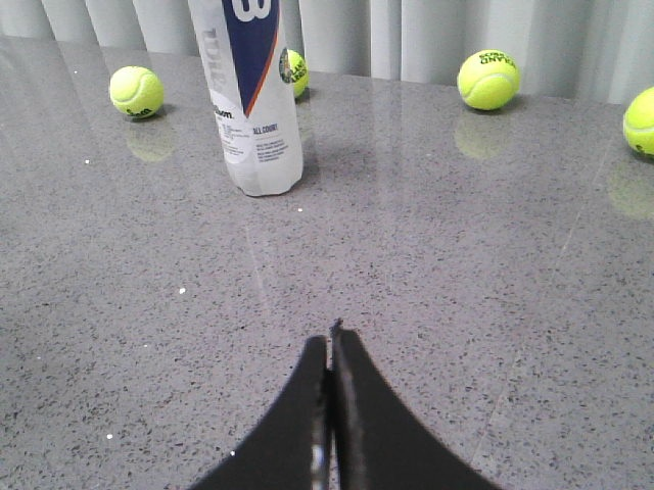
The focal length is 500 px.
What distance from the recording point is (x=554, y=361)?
0.296 metres

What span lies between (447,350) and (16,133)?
633 millimetres

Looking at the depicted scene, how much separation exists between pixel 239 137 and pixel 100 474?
0.279 metres

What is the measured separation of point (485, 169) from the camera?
0.491 m

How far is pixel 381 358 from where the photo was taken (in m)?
0.308

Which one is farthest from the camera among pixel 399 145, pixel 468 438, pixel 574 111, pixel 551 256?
pixel 574 111

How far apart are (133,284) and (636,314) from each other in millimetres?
350

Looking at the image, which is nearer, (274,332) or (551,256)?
(274,332)

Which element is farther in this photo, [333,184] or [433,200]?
[333,184]

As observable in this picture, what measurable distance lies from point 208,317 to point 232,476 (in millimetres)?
296

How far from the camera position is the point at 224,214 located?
46.1 centimetres

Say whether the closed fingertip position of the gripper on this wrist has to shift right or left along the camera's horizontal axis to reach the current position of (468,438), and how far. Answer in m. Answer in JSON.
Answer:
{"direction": "right", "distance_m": 0.072}

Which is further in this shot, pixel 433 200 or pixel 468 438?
pixel 433 200

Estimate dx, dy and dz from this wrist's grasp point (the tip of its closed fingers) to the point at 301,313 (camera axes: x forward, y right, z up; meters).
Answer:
(0.229, -0.018, -0.024)

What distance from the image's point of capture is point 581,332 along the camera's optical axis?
31.2 cm

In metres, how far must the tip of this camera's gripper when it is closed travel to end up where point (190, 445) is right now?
0.190

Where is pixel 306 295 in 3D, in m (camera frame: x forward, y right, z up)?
(0.361, -0.013, -0.045)

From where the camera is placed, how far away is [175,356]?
324 mm

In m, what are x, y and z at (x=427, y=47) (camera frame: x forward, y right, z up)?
(0.671, 0.138, 0.247)

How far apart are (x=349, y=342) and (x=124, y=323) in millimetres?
288

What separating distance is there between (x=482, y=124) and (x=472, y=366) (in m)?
0.361

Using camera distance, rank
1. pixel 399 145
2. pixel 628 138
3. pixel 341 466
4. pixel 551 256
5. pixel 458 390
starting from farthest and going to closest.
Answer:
pixel 399 145 > pixel 628 138 > pixel 551 256 > pixel 458 390 > pixel 341 466

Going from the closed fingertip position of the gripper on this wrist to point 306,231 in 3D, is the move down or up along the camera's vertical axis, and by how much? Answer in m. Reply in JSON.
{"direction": "up", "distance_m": 0.034}

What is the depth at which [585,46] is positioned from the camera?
60.2 centimetres

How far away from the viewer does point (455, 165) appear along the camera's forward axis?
501mm

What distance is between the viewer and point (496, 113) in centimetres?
59.9

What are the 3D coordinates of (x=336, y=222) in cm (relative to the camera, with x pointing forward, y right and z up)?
(43.6, 1.1, 1.0)
